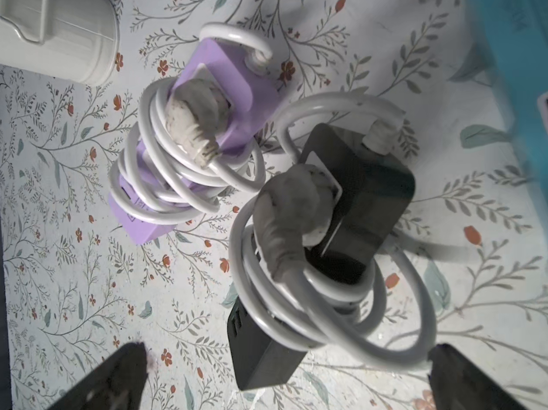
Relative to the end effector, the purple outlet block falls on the left.
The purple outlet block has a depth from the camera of 163 millimeters.
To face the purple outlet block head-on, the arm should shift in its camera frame up.
